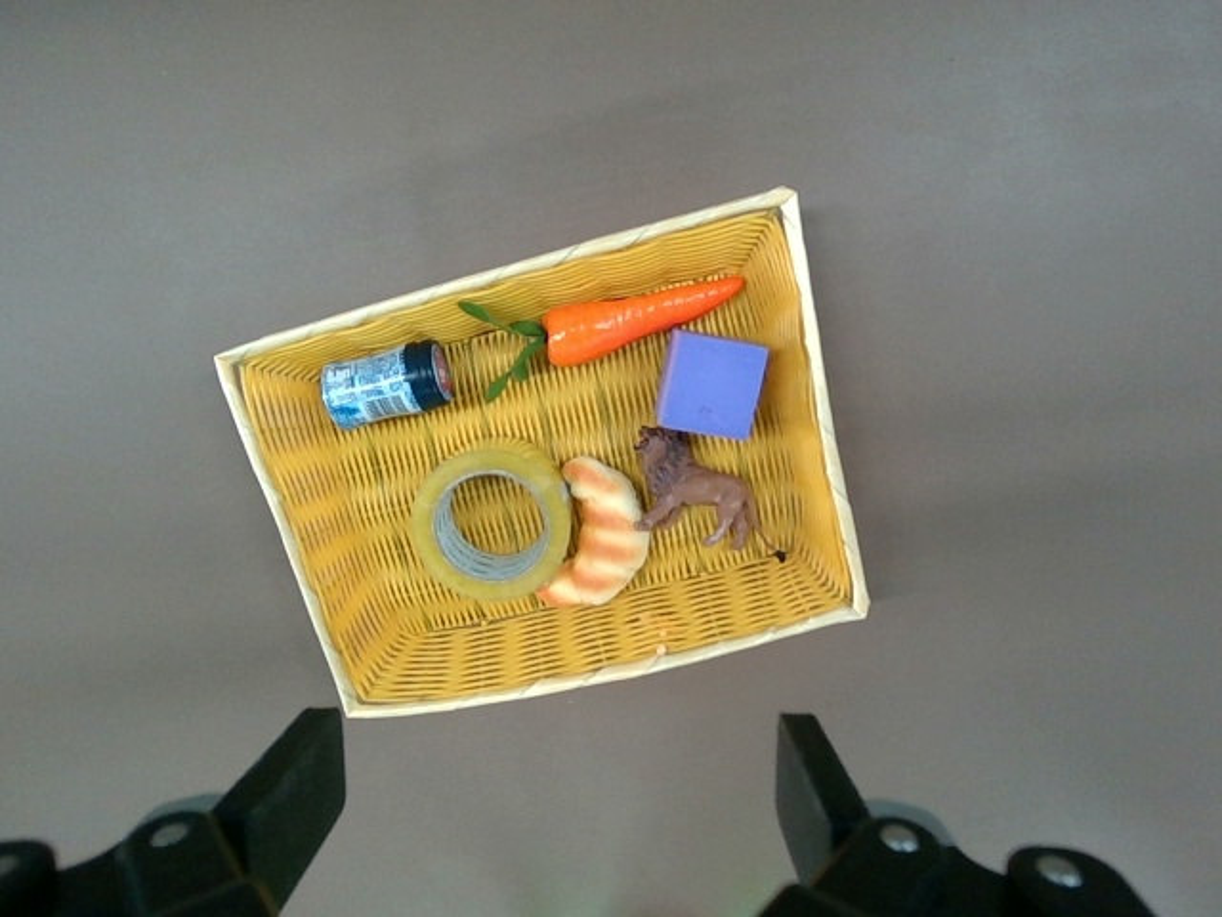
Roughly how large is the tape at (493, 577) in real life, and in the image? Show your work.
Actual size: about 11.2 cm
Edge pixels: (418, 551), (567, 497)
Size in the image = sqrt((567 - 418)^2 + (551 - 497)^2) = 158 px
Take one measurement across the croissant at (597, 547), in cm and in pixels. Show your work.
Actual size: about 10.3 cm
Edge pixels: (586, 603), (613, 468)
Size in the image = sqrt((613 - 586)^2 + (603 - 468)^2) = 138 px
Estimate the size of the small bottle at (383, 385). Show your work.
Actual size: about 8.5 cm
Edge pixels: (325, 400), (449, 369)
Size in the image = sqrt((449 - 325)^2 + (400 - 369)^2) = 128 px
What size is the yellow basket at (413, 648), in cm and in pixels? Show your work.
Actual size: about 38.4 cm
Edge pixels: (287, 550), (826, 401)
Size in the image = sqrt((826 - 287)^2 + (550 - 401)^2) = 559 px
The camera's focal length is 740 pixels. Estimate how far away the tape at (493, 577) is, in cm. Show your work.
Distance = focal length * actual size / size in the image = 740 * 11.2 / 158 = 52.5 cm
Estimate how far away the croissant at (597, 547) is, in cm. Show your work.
Distance = focal length * actual size / size in the image = 740 * 10.3 / 138 = 55.2 cm
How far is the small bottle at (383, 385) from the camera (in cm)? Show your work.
Distance = focal length * actual size / size in the image = 740 * 8.5 / 128 = 49.1 cm
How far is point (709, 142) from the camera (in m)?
0.51
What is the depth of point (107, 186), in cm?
52.6
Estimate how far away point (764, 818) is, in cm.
61.8
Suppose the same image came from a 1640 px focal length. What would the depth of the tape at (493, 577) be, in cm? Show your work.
Distance = focal length * actual size / size in the image = 1640 * 11.2 / 158 = 116.3 cm
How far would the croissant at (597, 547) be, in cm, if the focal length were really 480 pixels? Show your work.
Distance = focal length * actual size / size in the image = 480 * 10.3 / 138 = 35.8 cm
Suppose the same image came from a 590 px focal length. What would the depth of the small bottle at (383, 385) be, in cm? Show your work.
Distance = focal length * actual size / size in the image = 590 * 8.5 / 128 = 39.2 cm
